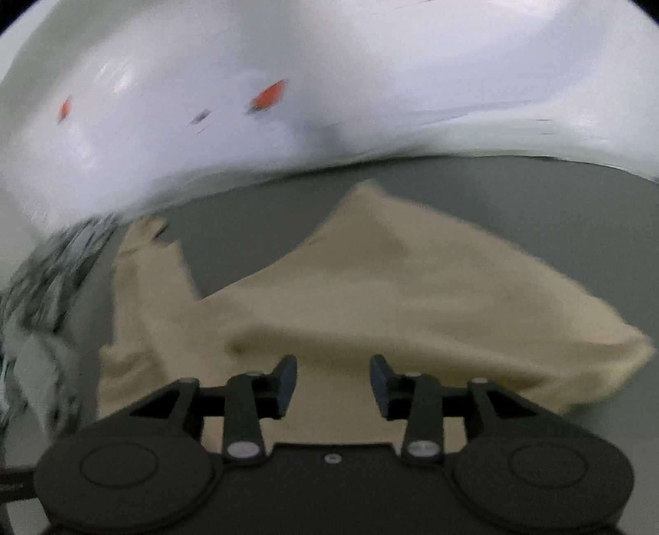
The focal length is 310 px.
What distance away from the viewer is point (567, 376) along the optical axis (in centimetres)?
19.2

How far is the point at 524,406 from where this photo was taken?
7.0 cm

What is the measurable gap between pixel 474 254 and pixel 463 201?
100mm

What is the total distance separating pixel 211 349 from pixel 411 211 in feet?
0.891

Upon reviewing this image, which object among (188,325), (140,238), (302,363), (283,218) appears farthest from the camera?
(140,238)

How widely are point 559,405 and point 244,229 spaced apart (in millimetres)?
421

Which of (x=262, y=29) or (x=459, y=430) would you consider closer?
(x=459, y=430)

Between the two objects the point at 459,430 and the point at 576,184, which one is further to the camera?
the point at 576,184

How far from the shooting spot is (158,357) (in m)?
0.265

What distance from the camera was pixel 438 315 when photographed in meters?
0.256

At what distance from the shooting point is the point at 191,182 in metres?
0.503

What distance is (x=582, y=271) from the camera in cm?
25.3

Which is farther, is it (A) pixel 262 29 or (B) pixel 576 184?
(B) pixel 576 184

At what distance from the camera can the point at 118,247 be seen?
0.503 metres

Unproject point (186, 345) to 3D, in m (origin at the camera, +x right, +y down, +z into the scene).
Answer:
(-0.149, 0.055, 0.276)

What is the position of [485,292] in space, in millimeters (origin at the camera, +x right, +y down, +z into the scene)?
(136, 3, 261)

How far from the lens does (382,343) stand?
0.249 meters

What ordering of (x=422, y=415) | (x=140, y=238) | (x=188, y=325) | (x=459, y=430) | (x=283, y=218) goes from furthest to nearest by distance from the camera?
1. (x=140, y=238)
2. (x=283, y=218)
3. (x=188, y=325)
4. (x=459, y=430)
5. (x=422, y=415)

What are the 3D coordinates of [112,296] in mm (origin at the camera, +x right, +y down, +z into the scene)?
(-365, 12, 402)

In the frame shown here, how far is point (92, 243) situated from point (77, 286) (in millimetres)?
116

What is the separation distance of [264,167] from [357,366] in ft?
1.250

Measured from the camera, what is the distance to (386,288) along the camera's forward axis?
0.933 ft

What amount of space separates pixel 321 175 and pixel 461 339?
0.341 meters
